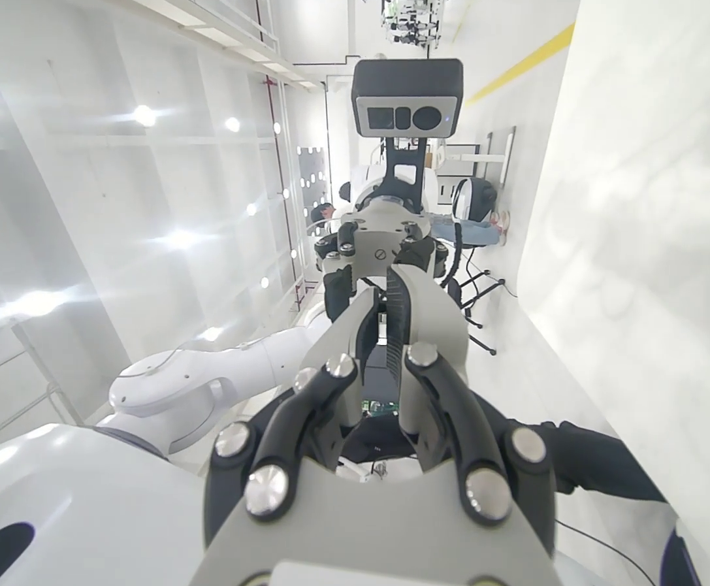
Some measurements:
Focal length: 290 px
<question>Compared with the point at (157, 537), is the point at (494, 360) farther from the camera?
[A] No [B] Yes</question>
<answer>B</answer>
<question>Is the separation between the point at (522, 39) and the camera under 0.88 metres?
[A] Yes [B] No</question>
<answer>B</answer>
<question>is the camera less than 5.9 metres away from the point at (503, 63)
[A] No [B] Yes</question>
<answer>B</answer>
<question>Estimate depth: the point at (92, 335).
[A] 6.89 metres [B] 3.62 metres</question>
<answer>B</answer>
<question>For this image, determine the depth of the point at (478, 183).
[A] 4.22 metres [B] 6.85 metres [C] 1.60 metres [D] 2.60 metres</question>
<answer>D</answer>
